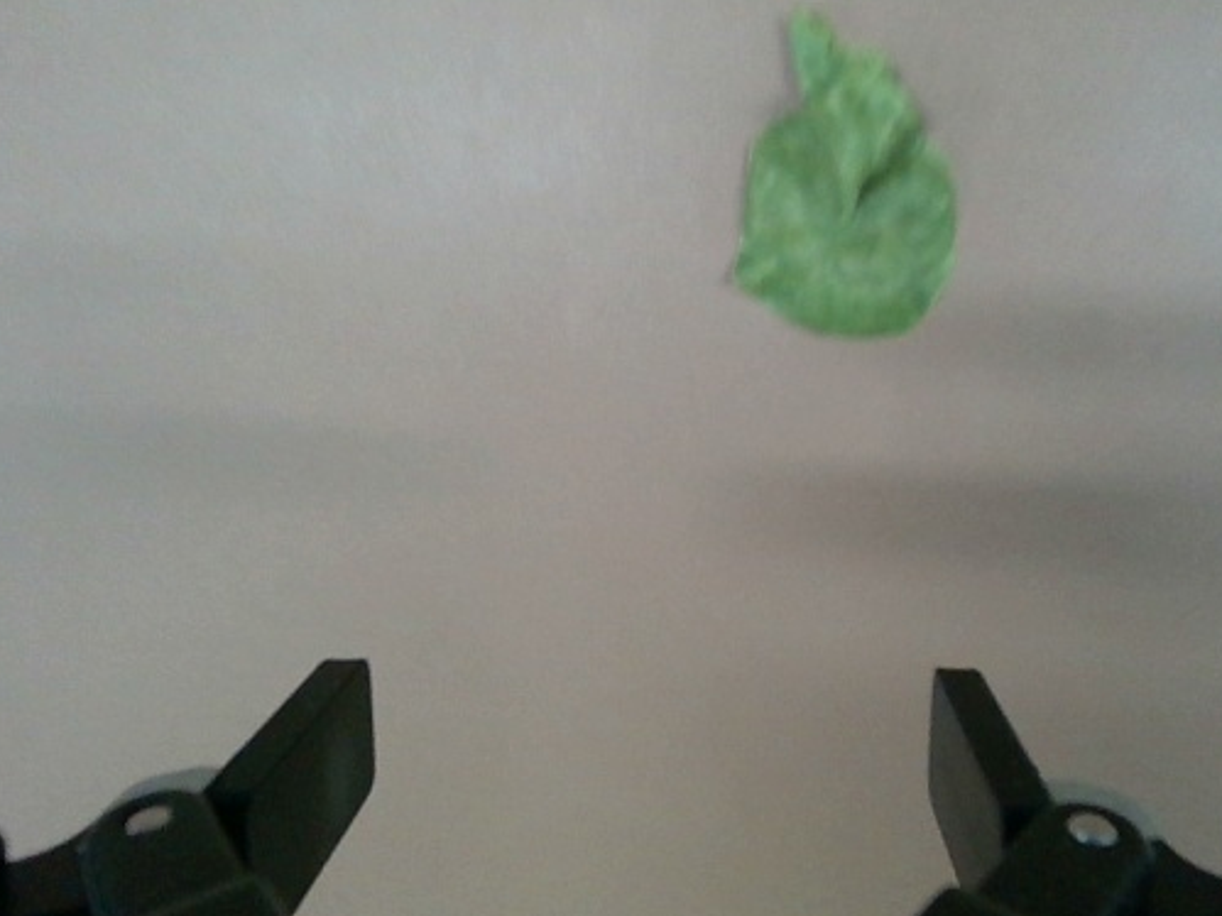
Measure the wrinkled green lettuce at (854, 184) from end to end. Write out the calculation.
Real size ≈ 12.0 cm
Edges: (833, 334), (873, 53)
Size in pixels = √((873 − 833)² + (334 − 53)²) = 284 px
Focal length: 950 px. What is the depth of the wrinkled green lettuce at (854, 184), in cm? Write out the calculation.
Depth = focal length × real size ÷ size in pixels = 950 × 12.0 ÷ 284 = 40.1 cm
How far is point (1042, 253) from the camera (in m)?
0.408
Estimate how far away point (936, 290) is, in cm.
41.2
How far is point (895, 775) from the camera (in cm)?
44.8
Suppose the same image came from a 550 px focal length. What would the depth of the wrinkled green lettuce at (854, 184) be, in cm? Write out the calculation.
Depth = focal length × real size ÷ size in pixels = 550 × 12.0 ÷ 284 = 23.2 cm
